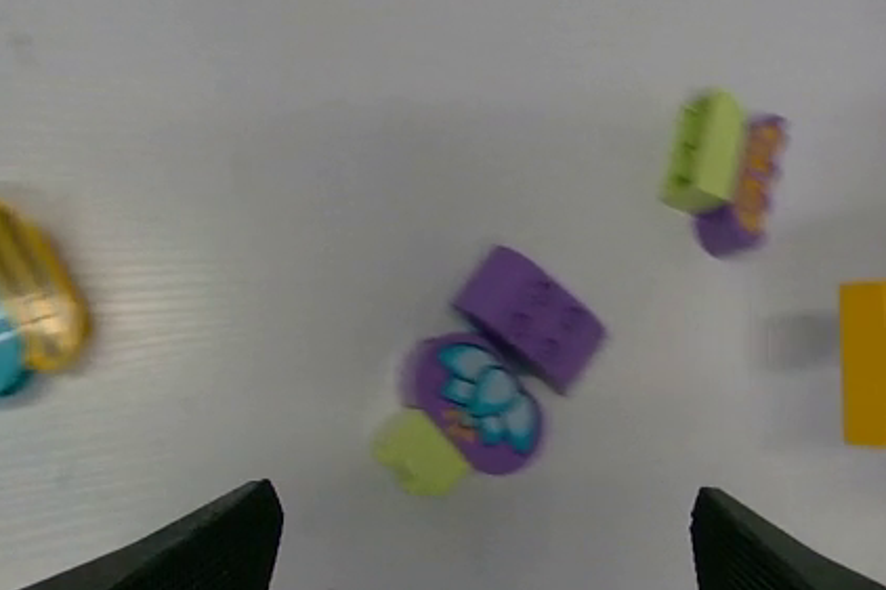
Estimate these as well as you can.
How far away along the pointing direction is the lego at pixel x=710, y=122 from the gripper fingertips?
Approx. 24cm.
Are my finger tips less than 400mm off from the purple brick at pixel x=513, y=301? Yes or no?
Yes.
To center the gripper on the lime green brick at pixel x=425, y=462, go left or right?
Left.
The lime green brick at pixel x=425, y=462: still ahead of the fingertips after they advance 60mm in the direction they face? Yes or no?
Yes.
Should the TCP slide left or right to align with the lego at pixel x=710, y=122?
Right.
